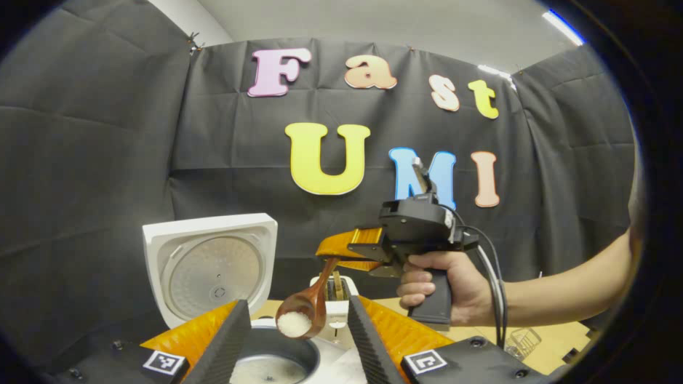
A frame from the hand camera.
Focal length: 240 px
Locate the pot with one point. (x=270, y=366)
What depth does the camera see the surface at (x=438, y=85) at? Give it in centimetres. The camera is 101.6 centimetres from the surface at (x=438, y=85).
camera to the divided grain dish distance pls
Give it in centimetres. I don't see a divided grain dish.
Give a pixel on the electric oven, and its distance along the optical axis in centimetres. The camera can't see the electric oven from here.
